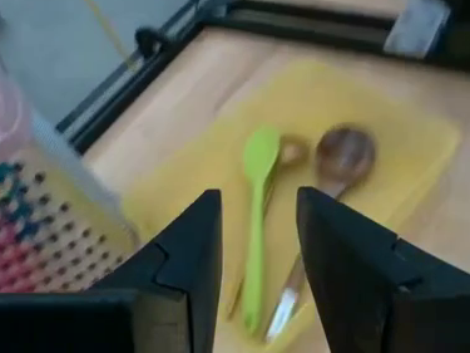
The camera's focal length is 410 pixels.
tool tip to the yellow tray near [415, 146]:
35.8 centimetres
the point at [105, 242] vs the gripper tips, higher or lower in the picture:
lower
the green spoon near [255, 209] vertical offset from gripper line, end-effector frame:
down 15.3 centimetres
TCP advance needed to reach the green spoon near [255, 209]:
25.3 centimetres
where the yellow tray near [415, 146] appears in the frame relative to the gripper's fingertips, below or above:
above
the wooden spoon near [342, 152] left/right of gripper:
right
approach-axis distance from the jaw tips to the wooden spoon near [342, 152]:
27.5 centimetres
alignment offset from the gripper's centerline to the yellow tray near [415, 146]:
right 19.0 centimetres, down 9.9 centimetres
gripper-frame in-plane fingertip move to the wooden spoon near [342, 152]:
right 11.3 centimetres, down 10.2 centimetres
